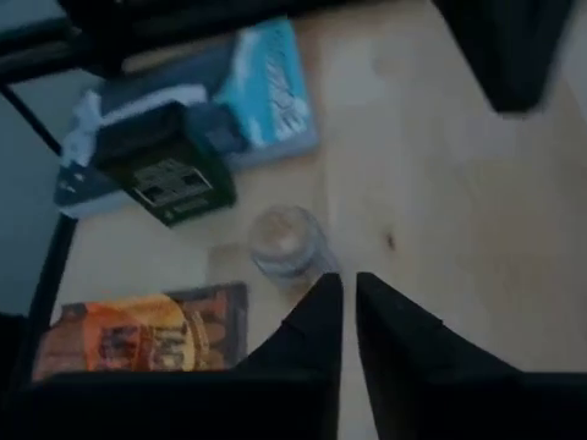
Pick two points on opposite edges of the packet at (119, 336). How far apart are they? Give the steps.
True size ≈ 12.5 cm
Endpoints: (39, 345), (245, 324)
Size in pixels = √((245 − 39)² + (345 − 324)²) = 207 px
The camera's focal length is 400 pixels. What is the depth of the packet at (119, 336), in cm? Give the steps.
Depth = focal length × true size / size in pixels = 400 × 12.5 / 207 = 24.2 cm
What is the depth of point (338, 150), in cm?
29.2
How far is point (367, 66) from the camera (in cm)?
32.6
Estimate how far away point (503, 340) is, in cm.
21.0
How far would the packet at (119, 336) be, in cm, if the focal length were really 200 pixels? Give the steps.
Depth = focal length × true size / size in pixels = 200 × 12.5 / 207 = 12.1 cm
